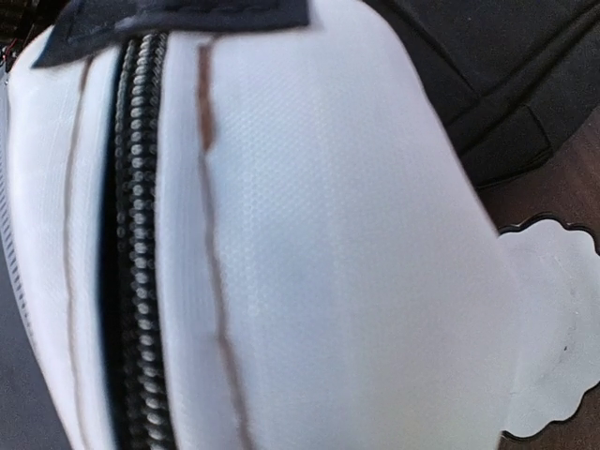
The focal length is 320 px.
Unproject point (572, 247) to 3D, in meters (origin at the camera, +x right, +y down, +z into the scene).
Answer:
(0.166, 0.016, 0.149)

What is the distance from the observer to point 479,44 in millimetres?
145

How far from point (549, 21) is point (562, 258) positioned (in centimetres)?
15.5

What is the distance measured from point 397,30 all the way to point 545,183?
0.154 meters

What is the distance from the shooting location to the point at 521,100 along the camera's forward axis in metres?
0.141

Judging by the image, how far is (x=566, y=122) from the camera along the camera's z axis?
5.48 inches

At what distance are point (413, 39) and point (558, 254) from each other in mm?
158

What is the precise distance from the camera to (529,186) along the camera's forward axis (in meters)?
0.192

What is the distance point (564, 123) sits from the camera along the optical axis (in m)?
0.139

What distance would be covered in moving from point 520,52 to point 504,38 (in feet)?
0.041

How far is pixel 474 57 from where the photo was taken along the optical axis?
146 mm

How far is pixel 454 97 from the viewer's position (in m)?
0.149

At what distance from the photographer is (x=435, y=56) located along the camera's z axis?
15.1 cm

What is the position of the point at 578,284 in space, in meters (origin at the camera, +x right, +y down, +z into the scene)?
(0.184, 0.041, 0.156)

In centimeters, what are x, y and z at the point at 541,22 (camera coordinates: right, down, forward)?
(15.1, -12.8, 13.5)

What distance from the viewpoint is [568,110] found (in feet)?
0.451
